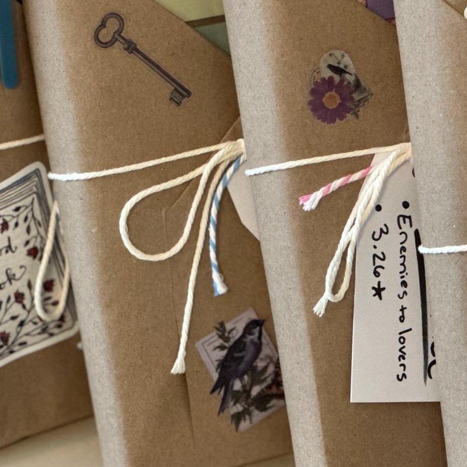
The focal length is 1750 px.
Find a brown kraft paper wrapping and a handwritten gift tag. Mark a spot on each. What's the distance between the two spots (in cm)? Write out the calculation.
Brown kraft paper wrapping: at (292, 236), depth ≈ 51.8 cm
Handwritten gift tag: at (392, 302), depth ≈ 52.9 cm
Gap across the image ≈ 3.6 cm
Depth gap = 52.9 - 51.8 = 1.1 cm
Straight-line distance = √(gap across the image² + depth gap²) = √(3.6² + 1.1²) = 3.8 cm
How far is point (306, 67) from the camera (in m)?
0.507
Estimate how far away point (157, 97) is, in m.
0.537
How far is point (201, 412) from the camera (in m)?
0.563
